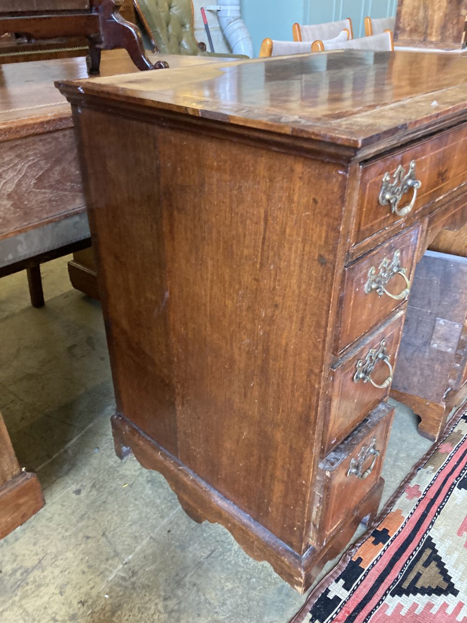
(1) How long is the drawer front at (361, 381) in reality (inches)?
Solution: Probably 10 in.
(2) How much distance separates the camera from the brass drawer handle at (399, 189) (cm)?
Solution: 97 cm from the camera.
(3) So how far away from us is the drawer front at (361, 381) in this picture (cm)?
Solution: Depth: 110 cm.
